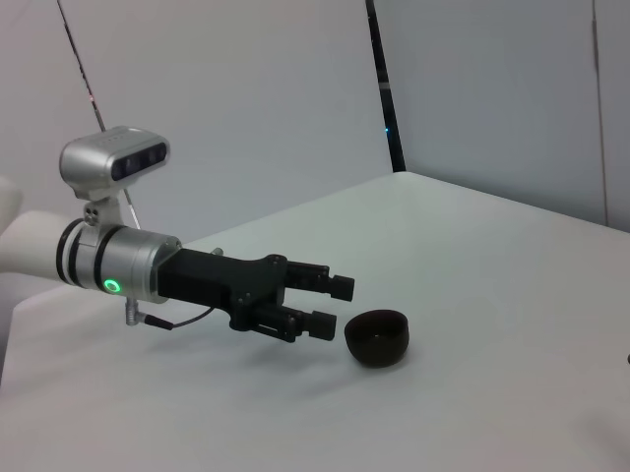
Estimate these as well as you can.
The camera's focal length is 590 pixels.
<question>Can you tell me which is farther away, the teacup seen at (379, 336) or the spot at pixel (62, 316)?</question>
<answer>the spot at pixel (62, 316)</answer>
<question>How far back from the lens is the spot at pixel (205, 123) in m?</question>
<answer>roughly 0.830 m</answer>
<question>Along the viewing direction, how far away is the spot at pixel (445, 326) in m?</question>
<answer>roughly 0.513 m</answer>
<question>Find out if the spot at pixel (17, 105) is farther than 0.4 m from the camera</question>
<answer>yes</answer>
<question>Calculate the distance from the teacup seen at (379, 336) to the spot at pixel (205, 123). I need it in m.</question>
<answer>roughly 0.462 m</answer>
<question>Find the distance between the spot at pixel (121, 204) and the camera. I need it in m.</question>
<answer>roughly 0.816 m</answer>
<question>how far away is the spot at pixel (17, 105) from the spot at pixel (141, 29)
I need it in m.</question>
<answer>roughly 0.178 m</answer>
<question>Camera distance of the spot at pixel (598, 124) in m?</question>
<answer>roughly 0.609 m</answer>
